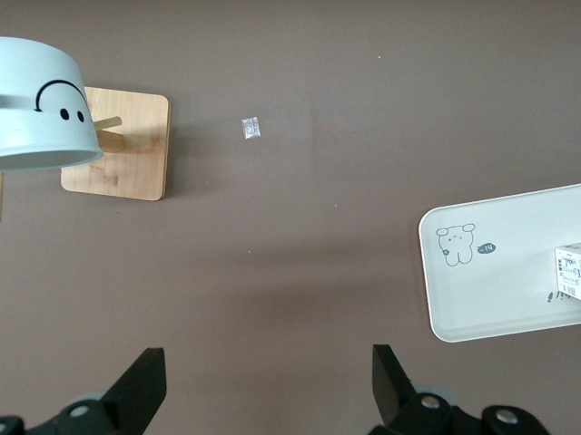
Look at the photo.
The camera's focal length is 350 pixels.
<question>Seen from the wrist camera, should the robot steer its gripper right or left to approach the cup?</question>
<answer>Left</answer>
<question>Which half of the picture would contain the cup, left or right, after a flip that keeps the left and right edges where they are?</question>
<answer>Left</answer>
